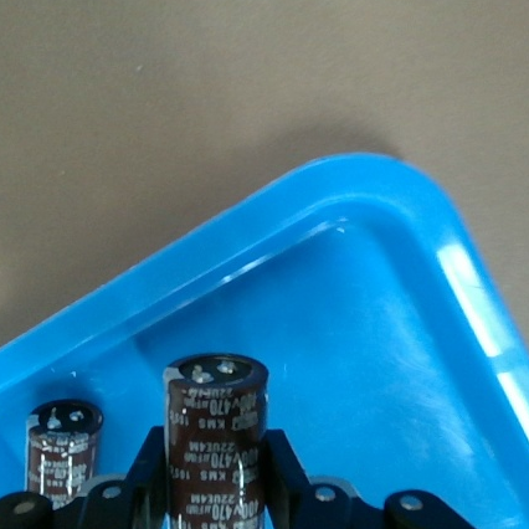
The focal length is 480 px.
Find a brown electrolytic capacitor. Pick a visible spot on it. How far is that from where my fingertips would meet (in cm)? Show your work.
Where the fingertips would meet: pixel (219, 471), depth ≈ 16.4 cm
Brown electrolytic capacitor: pixel (215, 415), depth ≈ 12.6 cm
Ahead = object depth − fingertip depth = 12.6 − 16.4 = -3.8 cm
Right of the fingertips ≈ 0.1 cm
Down from the fingertips ≈ -2.9 cm
Distance = √(ahead² + right² + down²) = √((-3.8)² + 0.1² + (-2.9)²) = 4.8 cm
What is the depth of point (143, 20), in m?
0.168
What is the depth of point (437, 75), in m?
0.161
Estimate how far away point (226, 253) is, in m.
0.154
